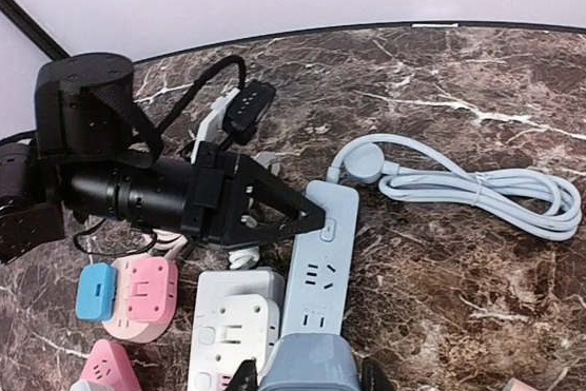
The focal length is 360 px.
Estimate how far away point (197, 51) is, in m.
0.58
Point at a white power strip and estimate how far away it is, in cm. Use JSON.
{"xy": [323, 252], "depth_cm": 27.8}
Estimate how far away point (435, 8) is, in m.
0.41
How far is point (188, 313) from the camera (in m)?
0.34
